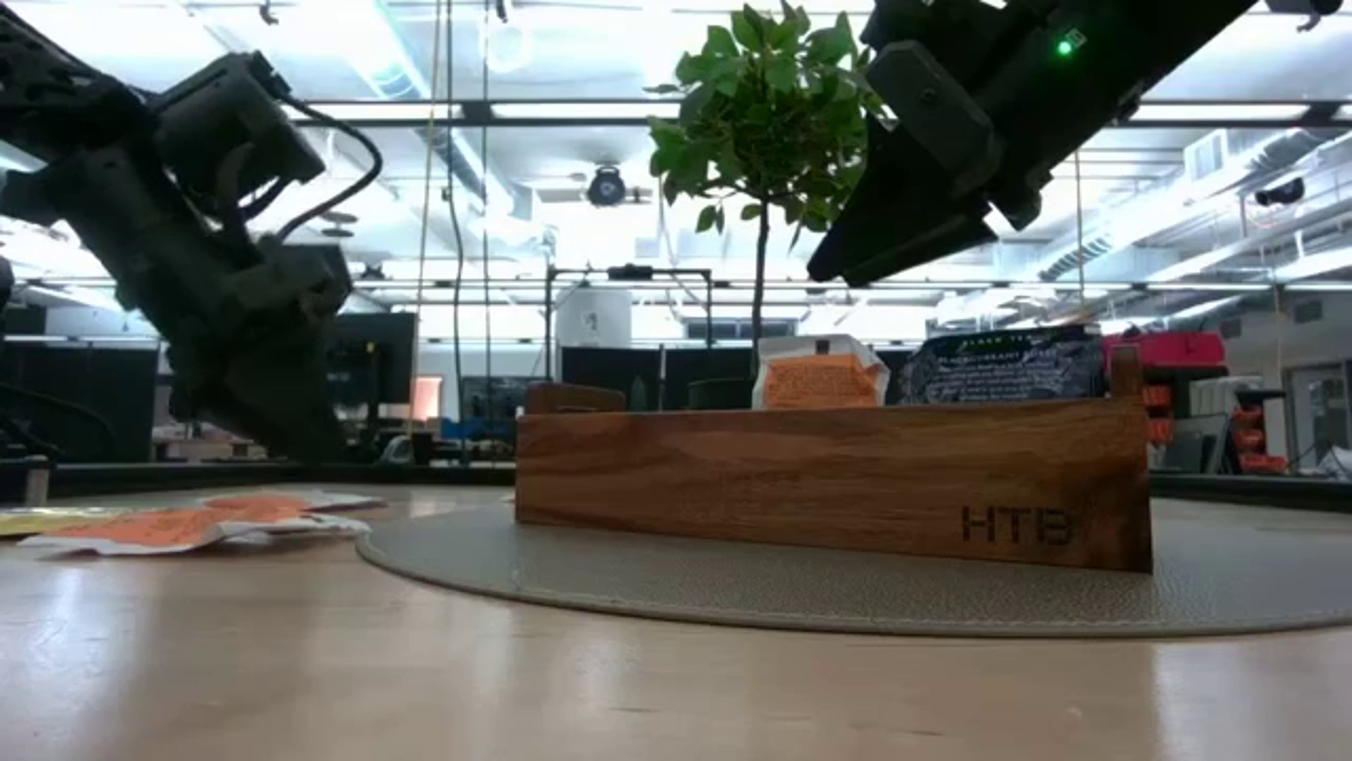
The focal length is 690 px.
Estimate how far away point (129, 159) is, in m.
0.380
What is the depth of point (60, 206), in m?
0.372
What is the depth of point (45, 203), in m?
0.380
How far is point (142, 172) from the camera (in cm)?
38.3
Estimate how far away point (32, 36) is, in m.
0.370
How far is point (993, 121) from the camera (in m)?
0.231
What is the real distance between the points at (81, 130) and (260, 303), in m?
0.173
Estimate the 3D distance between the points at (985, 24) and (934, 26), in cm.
2.0
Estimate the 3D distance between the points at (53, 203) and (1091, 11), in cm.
51.2
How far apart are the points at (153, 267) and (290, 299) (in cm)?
9.5
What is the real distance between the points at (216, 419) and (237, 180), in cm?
14.2
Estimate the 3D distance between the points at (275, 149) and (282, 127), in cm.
1.3
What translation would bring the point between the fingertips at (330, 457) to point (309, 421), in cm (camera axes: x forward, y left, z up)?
-2.8, -0.2, 2.4
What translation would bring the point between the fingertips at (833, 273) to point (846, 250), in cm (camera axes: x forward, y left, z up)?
-3.8, 0.3, 0.5
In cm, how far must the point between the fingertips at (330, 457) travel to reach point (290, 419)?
4.4
